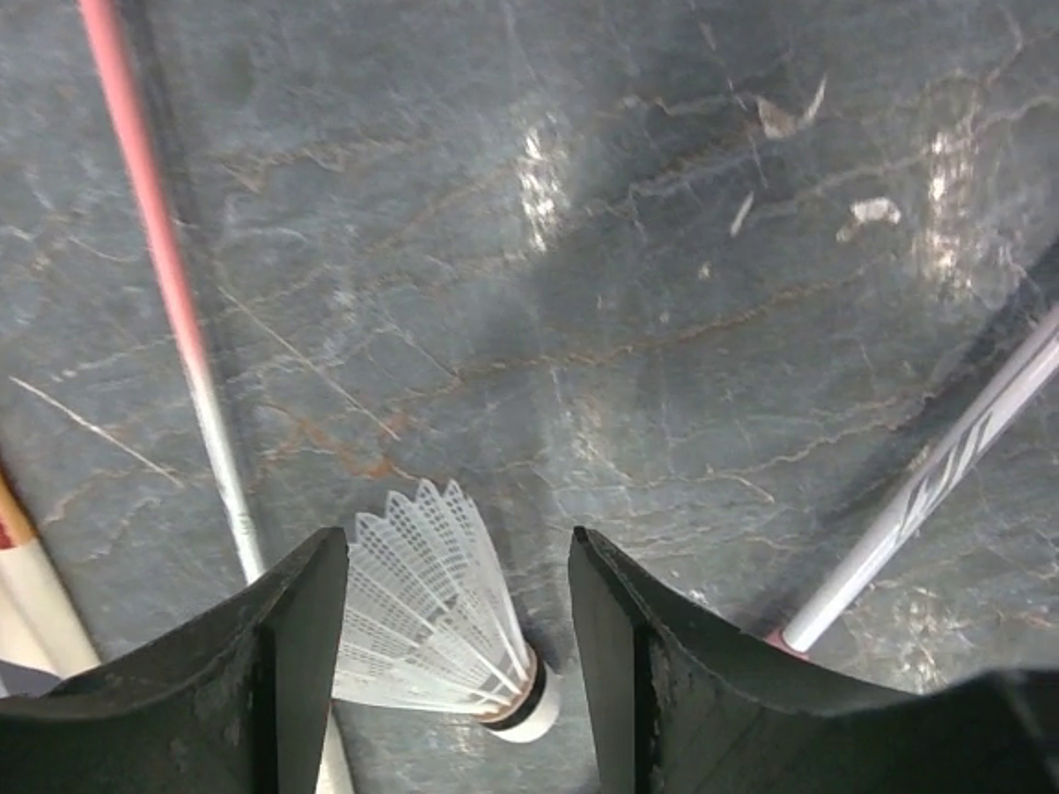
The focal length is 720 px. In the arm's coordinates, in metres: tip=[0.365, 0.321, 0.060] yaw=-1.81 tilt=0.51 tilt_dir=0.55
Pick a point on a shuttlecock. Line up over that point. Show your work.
Shuttlecock: pixel (460, 623)
Going straight down, the gripper lands at: (521, 444)
Offset right in the picture ~ -0.010 m
Offset up in the picture ~ -0.048 m
Picture right, in the arm's axes = (cos(yaw), sin(yaw)) = (cos(-1.81), sin(-1.81)) = (-0.237, -0.972)
Picture up, in the arm's axes = (-sin(yaw), cos(yaw)) = (0.972, -0.237)
Move = offset right * picture right + offset up * picture up = -0.010 * (-0.237, -0.972) + (-0.048) * (0.972, -0.237) = (-0.044, 0.021) m
Target = tip + move = (0.365, 0.321) + (-0.044, 0.021) = (0.321, 0.342) m
Distance to move = sqrt((-0.044)**2 + 0.021**2) = 0.049 m
Lined up already (within 0.02 m)? 0.049 >= 0.02, so no
